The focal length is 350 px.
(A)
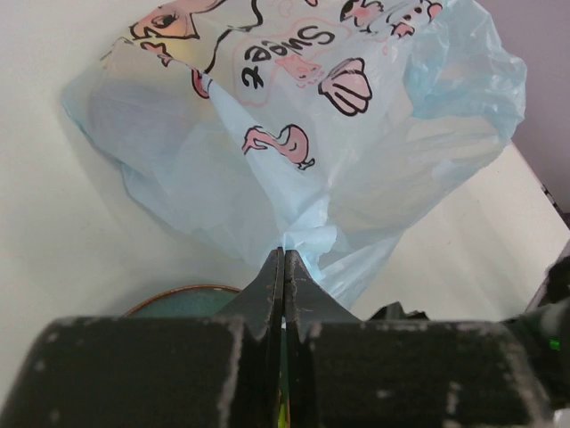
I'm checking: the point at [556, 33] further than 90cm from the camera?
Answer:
No
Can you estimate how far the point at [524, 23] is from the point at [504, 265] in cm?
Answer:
41.4cm
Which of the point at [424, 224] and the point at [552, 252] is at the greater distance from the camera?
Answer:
The point at [552, 252]
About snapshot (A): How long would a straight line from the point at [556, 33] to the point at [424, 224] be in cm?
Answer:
40.5cm
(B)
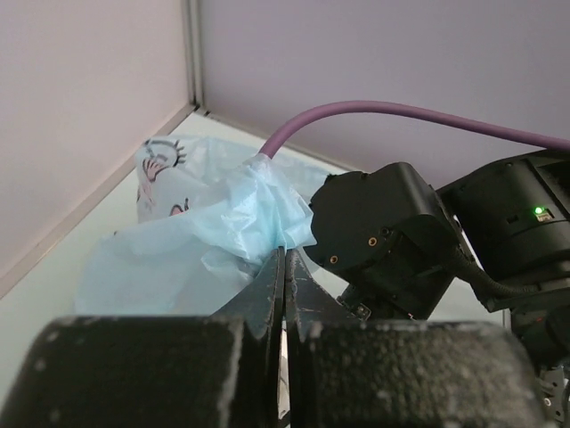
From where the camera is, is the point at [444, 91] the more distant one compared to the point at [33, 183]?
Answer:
Yes
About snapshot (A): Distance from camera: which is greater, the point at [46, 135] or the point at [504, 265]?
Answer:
The point at [504, 265]
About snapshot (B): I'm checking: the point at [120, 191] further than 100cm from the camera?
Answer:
No
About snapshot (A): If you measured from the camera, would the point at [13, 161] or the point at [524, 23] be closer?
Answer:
The point at [13, 161]
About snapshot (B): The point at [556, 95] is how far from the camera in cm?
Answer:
56.8cm
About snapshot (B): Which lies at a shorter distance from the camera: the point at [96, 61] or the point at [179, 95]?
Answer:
The point at [96, 61]
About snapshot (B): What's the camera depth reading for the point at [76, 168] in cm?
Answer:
56.6cm
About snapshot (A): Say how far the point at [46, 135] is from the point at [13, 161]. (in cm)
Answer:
3.7cm
